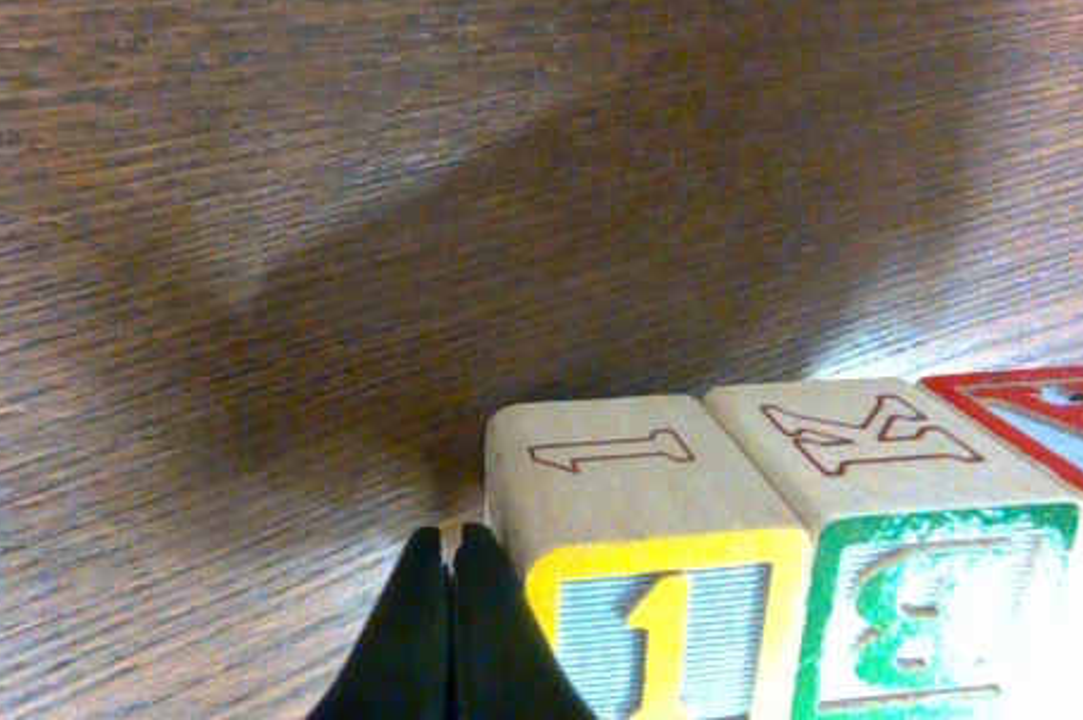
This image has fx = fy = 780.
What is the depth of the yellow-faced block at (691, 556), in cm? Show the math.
Actual size ≈ 3.1 cm
Edge pixels: (514, 560), (808, 554)
Apparent size = √((808 − 514)² + (560 − 554)²) = 294 px
Distance = focal length × actual size ÷ apparent size = 780 × 3.1 ÷ 294 = 8.2 cm
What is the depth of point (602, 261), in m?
0.106
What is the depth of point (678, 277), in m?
0.113
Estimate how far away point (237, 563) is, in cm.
9.6
